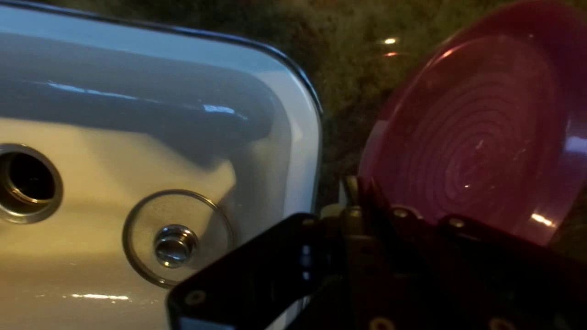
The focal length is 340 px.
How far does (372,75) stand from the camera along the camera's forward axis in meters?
0.25

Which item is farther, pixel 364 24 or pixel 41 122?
pixel 41 122

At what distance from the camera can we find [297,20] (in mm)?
236

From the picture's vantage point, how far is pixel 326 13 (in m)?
0.24

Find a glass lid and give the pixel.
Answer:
(177,245)

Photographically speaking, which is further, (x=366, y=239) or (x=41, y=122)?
(x=41, y=122)

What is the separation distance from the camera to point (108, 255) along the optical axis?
1.623 ft

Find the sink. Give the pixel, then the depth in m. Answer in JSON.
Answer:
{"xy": [300, 178], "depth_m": 0.302}

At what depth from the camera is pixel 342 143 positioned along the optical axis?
0.870ft

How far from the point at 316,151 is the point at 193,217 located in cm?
27.7

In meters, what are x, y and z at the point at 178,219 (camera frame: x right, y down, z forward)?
(-0.171, 0.077, 0.489)

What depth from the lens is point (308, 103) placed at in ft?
0.91

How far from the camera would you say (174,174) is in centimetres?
47.4

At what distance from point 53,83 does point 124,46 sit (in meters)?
0.24

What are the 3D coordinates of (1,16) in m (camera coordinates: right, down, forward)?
(-0.202, -0.103, 0.232)

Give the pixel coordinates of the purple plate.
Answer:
[472, 138]

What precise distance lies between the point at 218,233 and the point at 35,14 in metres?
0.34

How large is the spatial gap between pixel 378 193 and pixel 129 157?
1.351 feet

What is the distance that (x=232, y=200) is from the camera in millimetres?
490
